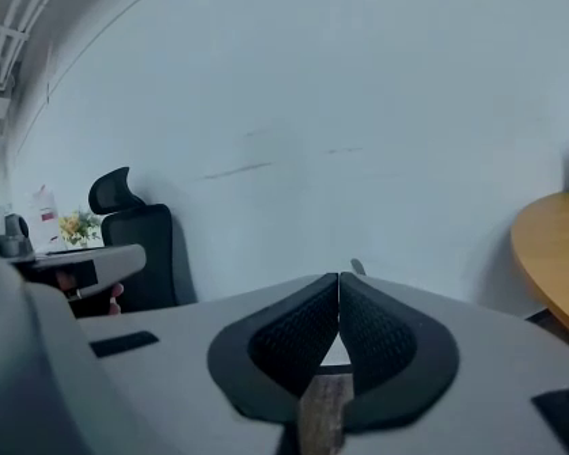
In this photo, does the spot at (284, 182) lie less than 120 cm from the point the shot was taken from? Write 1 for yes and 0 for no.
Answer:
1
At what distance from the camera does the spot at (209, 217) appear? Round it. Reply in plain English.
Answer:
The spot at (209, 217) sits about 81 cm away.
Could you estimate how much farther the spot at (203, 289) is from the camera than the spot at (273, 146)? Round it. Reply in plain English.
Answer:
The spot at (203, 289) is 32 cm farther back.
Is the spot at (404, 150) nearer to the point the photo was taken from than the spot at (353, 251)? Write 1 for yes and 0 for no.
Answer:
1
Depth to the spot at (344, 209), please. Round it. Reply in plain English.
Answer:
Maybe 63 cm.
